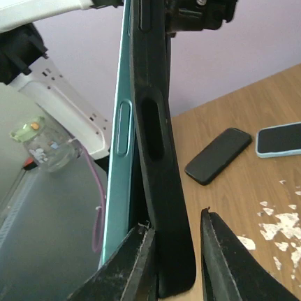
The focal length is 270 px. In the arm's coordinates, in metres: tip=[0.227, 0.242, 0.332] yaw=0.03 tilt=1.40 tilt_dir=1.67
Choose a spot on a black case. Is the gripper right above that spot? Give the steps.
Black case: pixel (158, 175)
Spot straight below the gripper: (181, 228)
Error right in the picture ≈ 0.003 m
Error up in the picture ≈ 0.001 m
Picture right, in the arm's axes = (cos(yaw), sin(yaw)) = (cos(0.03), sin(0.03)) = (1.000, 0.030)
Picture up, in the arm's axes = (-sin(yaw), cos(yaw)) = (-0.030, 1.000)
Move = error right · picture right + error up · picture up = 0.003 · (1.000, 0.030) + 0.001 · (-0.030, 1.000) = (0.003, 0.001) m
Goal = tip + move = (0.227, 0.242) + (0.003, 0.001) = (0.230, 0.243) m
Length of the move = √(0.003² + 0.001²) = 0.003 m
Lined up (within 0.02 m)? 0.003 < 0.02, so yes
